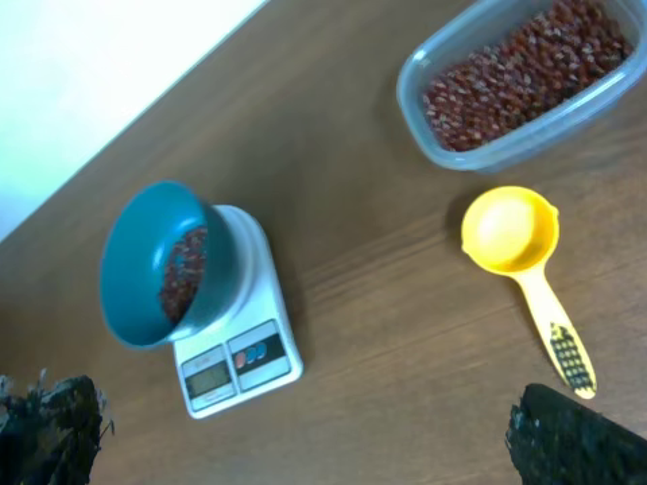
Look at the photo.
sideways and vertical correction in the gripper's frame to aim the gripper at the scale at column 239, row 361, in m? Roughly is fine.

left: 0.08 metres; down: 0.23 metres

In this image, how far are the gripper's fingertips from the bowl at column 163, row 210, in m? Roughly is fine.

0.43 metres

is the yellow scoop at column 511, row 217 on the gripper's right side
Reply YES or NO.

YES

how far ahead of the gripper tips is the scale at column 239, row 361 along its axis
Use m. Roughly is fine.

0.29 metres

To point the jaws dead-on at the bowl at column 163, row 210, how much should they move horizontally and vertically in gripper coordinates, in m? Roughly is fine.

left: 0.17 metres; down: 0.10 metres

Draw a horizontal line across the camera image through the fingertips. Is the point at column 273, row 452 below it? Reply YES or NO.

YES

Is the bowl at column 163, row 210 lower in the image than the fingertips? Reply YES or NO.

NO

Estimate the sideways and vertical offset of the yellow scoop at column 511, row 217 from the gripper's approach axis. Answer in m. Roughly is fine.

right: 0.15 metres; down: 0.05 metres

